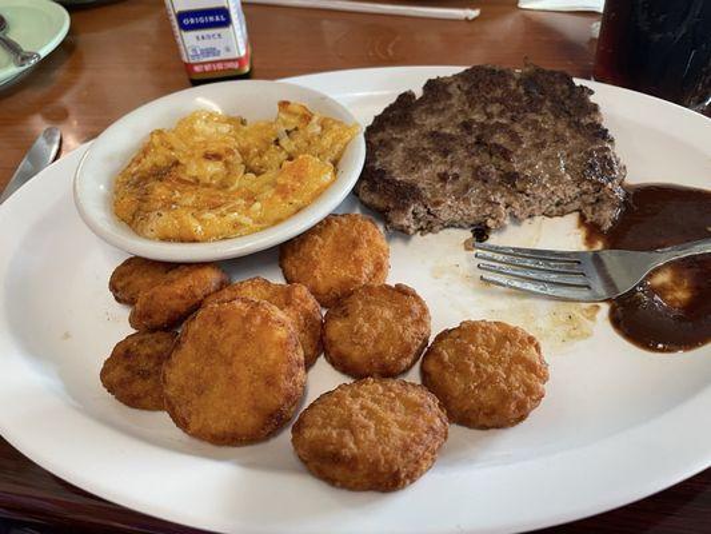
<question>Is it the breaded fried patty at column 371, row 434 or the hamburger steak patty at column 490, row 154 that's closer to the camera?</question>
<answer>The breaded fried patty.</answer>
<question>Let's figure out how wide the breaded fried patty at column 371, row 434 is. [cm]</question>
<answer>Around 5.3 centimetres.</answer>
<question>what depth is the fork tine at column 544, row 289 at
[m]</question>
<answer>Around 0.376 metres.</answer>
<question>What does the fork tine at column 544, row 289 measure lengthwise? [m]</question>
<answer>Around 0.049 metres.</answer>
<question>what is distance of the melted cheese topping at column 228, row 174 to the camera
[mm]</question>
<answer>Around 403 millimetres.</answer>
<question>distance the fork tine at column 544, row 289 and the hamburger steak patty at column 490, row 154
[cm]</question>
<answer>Around 7.1 centimetres.</answer>
